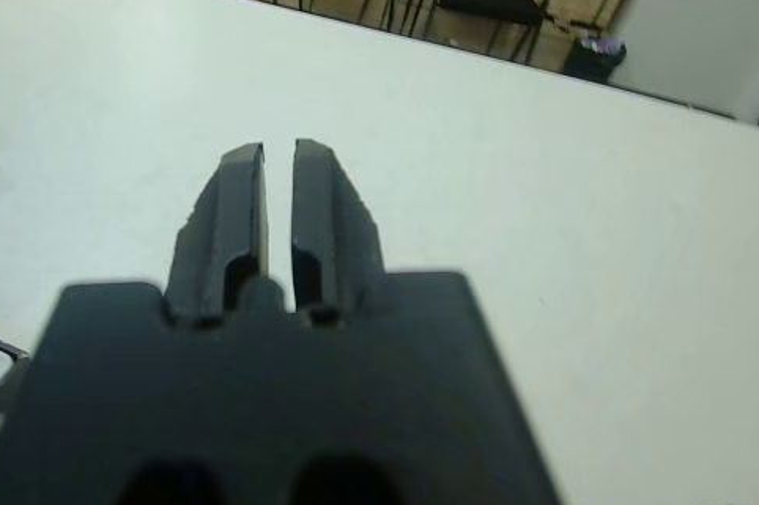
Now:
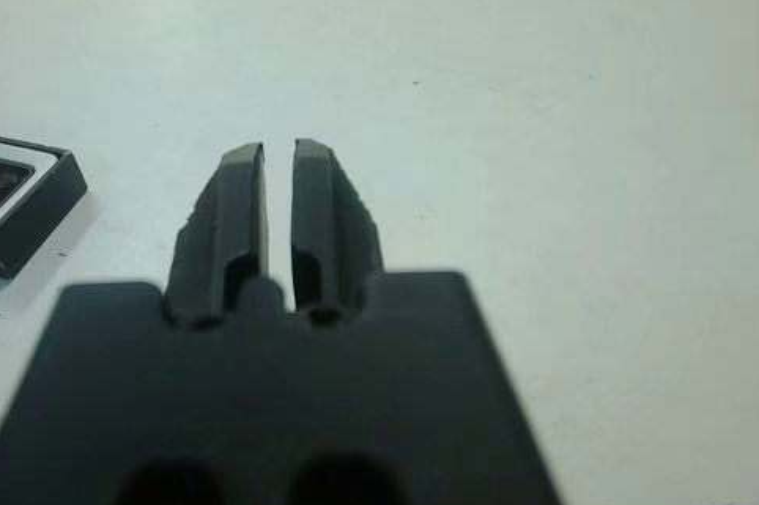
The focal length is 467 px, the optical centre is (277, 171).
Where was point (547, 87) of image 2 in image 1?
[498, 306]
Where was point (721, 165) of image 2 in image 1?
[647, 430]
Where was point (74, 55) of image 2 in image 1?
[46, 192]
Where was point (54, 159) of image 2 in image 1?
[3, 365]
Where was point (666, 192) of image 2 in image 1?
[595, 460]
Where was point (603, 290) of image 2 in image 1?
out of view
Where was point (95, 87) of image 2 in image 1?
[61, 239]
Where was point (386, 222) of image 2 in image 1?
hidden
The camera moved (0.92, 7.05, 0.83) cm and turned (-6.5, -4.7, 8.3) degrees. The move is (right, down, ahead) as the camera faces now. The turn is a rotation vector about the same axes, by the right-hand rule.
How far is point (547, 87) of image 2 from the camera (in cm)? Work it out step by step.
Same point in image 1: (498, 306)
Lens distortion: small
Corrected for the turn = (498, 306) rotated by (6.5, 4.7, -8.3) degrees = (555, 219)
Disparity in y = 219 - 87 = 132 px
Pixels from centre = 219 - 171 = 48 px
Depth = (focal length · move down - pixels from centre · move ahead) / disparity = (467 · 7.05 - 48 · 0.83) / 132 = (3292.35 - 39.84) / 132 = 3252.51 / 132 = 24.6 cm
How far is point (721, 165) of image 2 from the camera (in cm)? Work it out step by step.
Same point in image 1: (647, 430)
Lens distortion: too large to triangulate
Depth by eye ≈ 19.7 cm
